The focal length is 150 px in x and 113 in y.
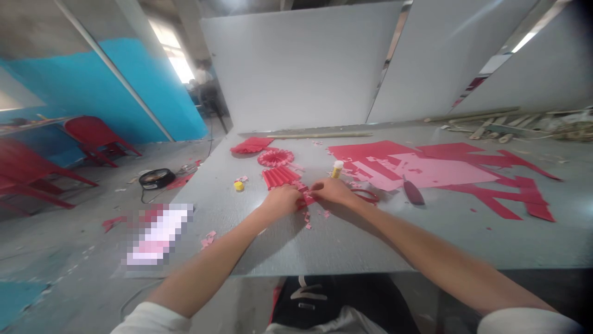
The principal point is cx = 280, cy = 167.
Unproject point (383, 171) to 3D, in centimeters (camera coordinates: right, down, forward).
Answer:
(35.0, 1.8, 49.9)

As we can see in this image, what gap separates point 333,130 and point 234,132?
0.631 meters

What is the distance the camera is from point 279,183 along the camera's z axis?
0.474m

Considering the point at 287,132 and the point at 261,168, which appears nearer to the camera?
the point at 261,168

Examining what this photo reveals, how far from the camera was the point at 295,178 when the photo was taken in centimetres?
49.0

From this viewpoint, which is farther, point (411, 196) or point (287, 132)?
point (287, 132)

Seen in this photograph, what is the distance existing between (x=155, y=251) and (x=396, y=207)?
608 millimetres

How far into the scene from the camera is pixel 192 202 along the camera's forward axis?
1.472 feet

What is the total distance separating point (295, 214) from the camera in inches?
14.62

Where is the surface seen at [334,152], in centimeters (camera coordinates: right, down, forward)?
(24.0, -8.7, 64.3)

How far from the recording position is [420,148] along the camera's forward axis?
628 millimetres

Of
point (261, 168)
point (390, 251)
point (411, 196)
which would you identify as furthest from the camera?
point (261, 168)

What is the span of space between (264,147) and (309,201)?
42.9 cm

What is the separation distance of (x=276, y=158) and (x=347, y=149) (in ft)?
1.069

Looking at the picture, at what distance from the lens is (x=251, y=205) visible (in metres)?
0.416

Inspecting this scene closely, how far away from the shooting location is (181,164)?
230.9 centimetres

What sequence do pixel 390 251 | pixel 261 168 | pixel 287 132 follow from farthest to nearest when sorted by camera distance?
pixel 287 132, pixel 261 168, pixel 390 251

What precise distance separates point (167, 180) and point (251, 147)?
1732mm

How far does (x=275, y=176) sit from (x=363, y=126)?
2.527 feet

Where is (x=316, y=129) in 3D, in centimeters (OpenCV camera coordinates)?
(22.5, -30.6, 90.5)

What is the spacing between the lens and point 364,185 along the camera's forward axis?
44.6 centimetres

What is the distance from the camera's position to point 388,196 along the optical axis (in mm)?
404
